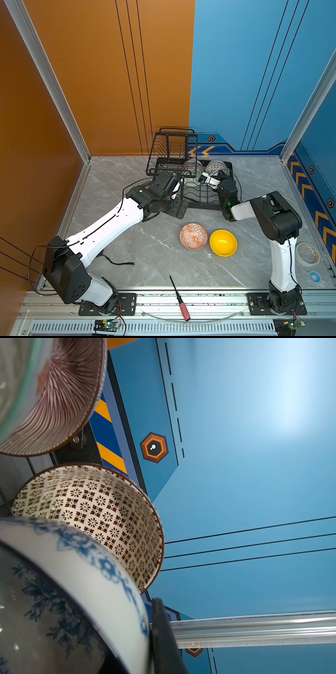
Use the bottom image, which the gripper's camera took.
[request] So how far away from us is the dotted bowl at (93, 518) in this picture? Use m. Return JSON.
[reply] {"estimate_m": 0.163}
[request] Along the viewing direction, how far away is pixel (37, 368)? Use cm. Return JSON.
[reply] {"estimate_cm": 4.9}
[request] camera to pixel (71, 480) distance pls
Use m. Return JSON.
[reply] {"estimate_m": 0.139}
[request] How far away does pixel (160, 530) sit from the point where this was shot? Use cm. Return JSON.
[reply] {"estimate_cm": 13.5}
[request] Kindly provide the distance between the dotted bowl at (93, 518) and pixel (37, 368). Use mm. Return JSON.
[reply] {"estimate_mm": 127}
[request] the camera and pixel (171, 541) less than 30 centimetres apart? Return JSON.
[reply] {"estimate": false}
